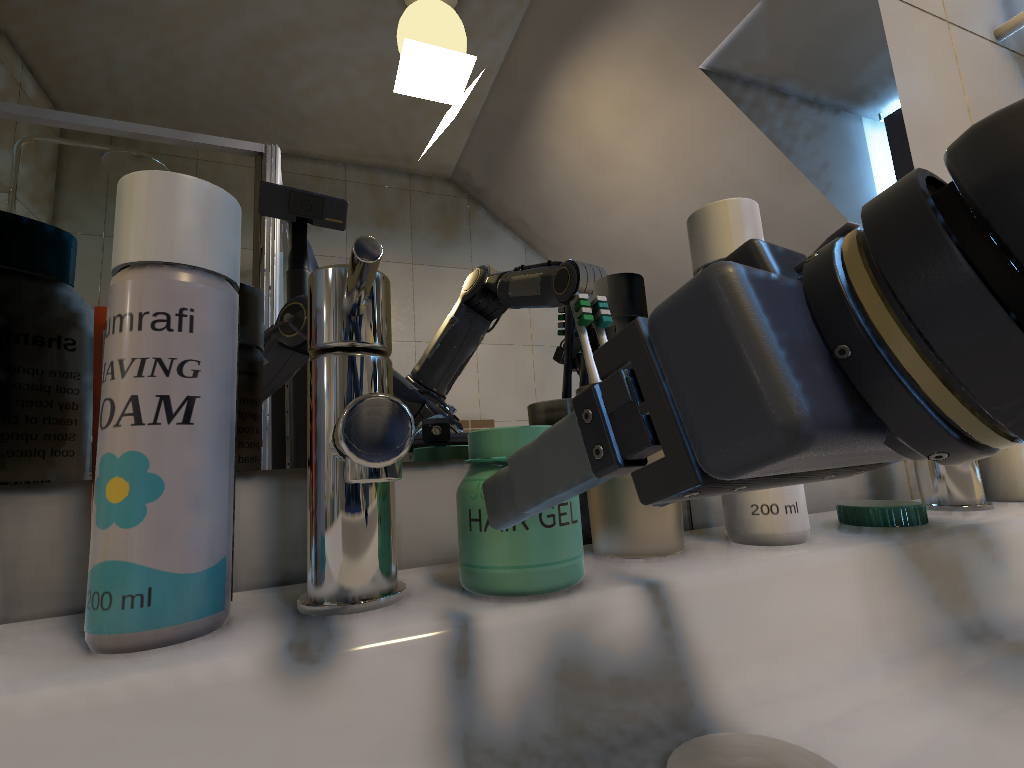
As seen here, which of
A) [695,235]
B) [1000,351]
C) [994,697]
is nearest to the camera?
[1000,351]

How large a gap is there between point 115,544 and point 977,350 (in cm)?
28.0

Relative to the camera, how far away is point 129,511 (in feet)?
0.670

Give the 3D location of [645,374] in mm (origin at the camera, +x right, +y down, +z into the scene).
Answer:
(35, -2, 129)

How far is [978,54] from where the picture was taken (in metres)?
0.777

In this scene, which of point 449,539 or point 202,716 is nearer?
point 202,716

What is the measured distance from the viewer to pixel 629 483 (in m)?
0.322

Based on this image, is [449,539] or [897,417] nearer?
[897,417]

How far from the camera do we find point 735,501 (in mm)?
346

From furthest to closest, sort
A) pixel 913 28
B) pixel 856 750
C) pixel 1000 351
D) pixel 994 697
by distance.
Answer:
pixel 913 28
pixel 994 697
pixel 856 750
pixel 1000 351

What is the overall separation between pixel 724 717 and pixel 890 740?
0.066 metres

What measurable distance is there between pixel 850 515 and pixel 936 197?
1.189ft

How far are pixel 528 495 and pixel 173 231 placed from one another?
202mm

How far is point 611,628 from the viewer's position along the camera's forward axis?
0.238 meters

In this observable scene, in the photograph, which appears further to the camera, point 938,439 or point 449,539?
point 449,539

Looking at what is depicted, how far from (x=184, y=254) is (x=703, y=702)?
0.320 meters

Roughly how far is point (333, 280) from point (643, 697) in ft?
0.835

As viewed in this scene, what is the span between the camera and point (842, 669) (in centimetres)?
26.7

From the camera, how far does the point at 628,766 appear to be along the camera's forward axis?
20.3cm

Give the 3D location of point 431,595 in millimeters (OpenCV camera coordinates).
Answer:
(-42, 110, 258)

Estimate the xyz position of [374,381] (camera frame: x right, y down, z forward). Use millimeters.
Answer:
(-72, -1, 261)

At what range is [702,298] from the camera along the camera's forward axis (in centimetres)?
11.5

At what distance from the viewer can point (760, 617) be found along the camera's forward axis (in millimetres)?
268
